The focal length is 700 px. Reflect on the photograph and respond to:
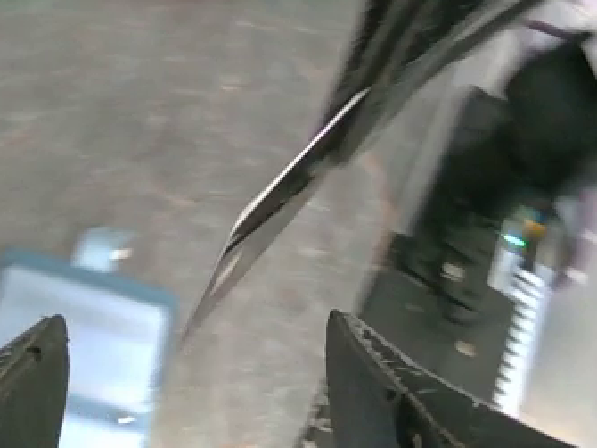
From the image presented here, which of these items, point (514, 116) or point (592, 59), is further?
point (514, 116)

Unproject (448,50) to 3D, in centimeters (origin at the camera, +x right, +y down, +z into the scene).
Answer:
(3.4, -4.0, 16.7)

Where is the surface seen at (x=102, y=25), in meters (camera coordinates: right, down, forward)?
(-0.136, -0.138, 0.476)

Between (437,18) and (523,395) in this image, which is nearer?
(437,18)

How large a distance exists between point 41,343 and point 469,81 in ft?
1.83

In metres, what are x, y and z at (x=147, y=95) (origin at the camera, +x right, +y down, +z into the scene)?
(-0.103, -0.087, 0.469)

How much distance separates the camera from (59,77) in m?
0.44

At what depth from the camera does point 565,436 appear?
50.6cm

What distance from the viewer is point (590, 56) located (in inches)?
17.25

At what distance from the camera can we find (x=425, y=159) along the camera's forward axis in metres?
0.56

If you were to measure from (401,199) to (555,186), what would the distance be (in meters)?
0.11

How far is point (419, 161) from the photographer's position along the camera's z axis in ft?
1.83

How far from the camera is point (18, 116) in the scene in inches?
16.46

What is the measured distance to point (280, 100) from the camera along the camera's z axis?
0.52 meters

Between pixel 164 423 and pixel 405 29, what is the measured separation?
284mm

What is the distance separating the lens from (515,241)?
0.56 metres

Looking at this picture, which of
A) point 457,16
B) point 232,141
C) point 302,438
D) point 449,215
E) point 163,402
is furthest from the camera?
point 449,215

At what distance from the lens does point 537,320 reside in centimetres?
54.0

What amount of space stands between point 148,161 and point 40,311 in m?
0.13

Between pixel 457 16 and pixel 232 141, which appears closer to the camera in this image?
pixel 457 16

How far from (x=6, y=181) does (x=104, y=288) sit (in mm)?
88

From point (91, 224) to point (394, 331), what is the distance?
8.33 inches

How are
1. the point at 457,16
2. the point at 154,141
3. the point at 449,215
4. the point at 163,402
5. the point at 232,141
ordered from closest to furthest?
the point at 457,16 < the point at 163,402 < the point at 154,141 < the point at 232,141 < the point at 449,215
